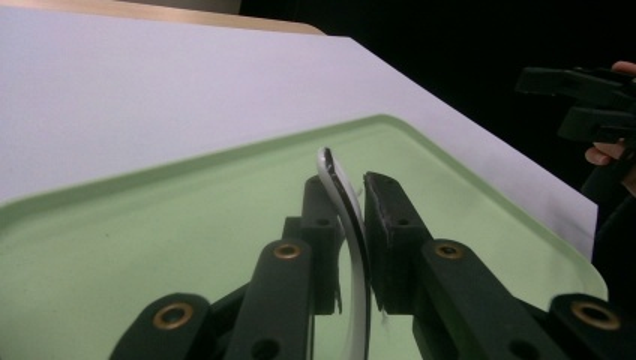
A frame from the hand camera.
nearer the camera, the thin handle at (x=359, y=293) or the spot at pixel (x=245, y=216):
The thin handle at (x=359, y=293).
the spot at pixel (x=123, y=296) or the spot at pixel (x=405, y=299) farther away:
The spot at pixel (x=123, y=296).
direct distance the spot at pixel (x=123, y=296)–the thin handle at (x=359, y=293):
11.5cm.
the spot at pixel (x=86, y=41) or the spot at pixel (x=554, y=197) farther away:
The spot at pixel (x=554, y=197).
